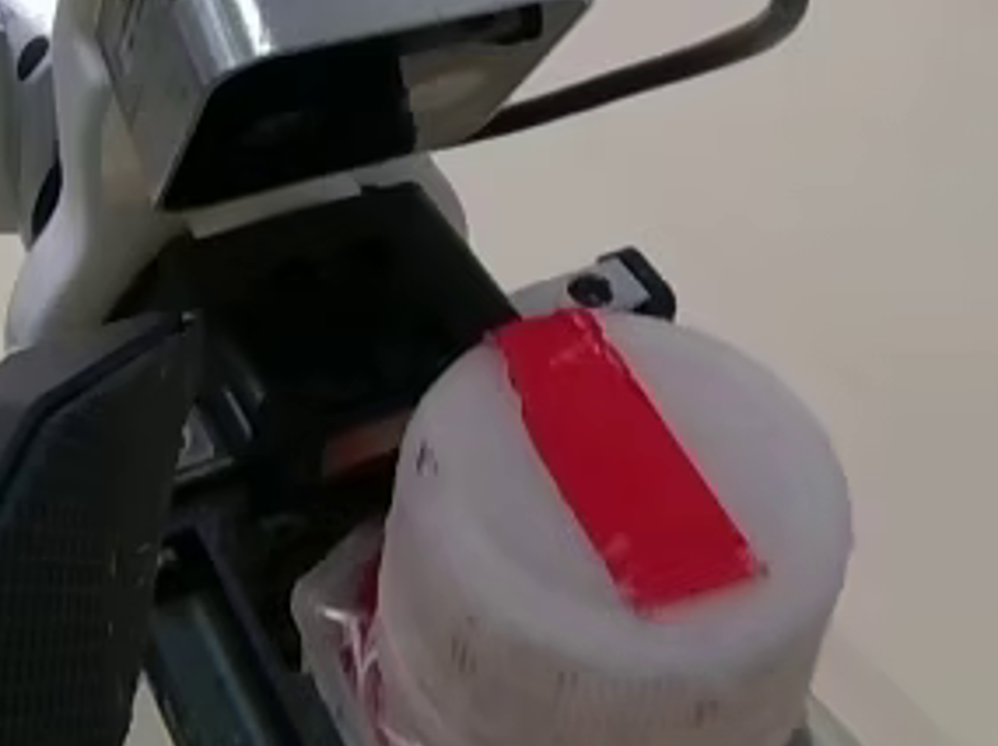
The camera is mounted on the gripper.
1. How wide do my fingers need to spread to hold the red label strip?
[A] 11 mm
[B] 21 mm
A
